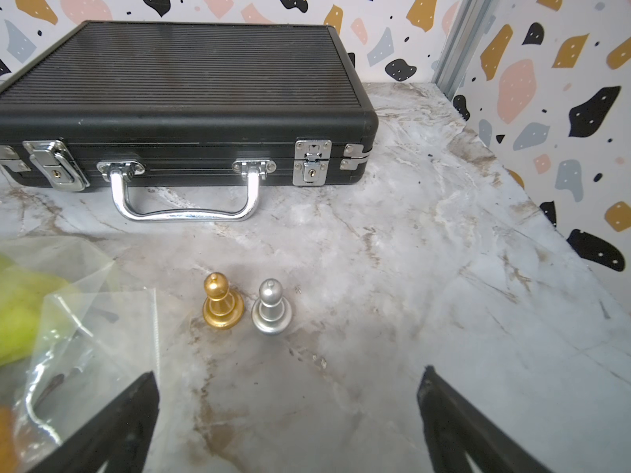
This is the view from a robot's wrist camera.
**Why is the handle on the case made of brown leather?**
It isn't; the handle is shiny silver metal.

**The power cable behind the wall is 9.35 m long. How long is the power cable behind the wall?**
9.35 m

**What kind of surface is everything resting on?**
A pale, marble-look surface with grey and brown veining.

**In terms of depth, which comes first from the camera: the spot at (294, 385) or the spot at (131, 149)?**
the spot at (294, 385)

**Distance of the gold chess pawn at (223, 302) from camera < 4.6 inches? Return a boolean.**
false

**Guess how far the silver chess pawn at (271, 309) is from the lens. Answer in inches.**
5.9 inches

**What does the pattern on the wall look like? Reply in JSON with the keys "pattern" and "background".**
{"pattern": "irregular terrazzo-like patches", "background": "white"}

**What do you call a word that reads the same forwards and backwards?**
A palindrome

